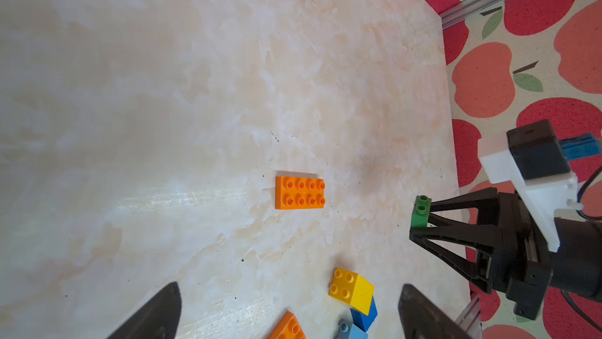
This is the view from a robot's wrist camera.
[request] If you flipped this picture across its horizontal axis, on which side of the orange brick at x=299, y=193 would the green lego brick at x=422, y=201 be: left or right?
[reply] Right.
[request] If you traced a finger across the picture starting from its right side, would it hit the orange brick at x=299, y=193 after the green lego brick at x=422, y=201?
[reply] Yes.
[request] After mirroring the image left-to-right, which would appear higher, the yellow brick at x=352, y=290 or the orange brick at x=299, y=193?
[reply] The orange brick.
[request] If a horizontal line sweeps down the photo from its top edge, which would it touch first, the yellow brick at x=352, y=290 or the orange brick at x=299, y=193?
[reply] The orange brick.
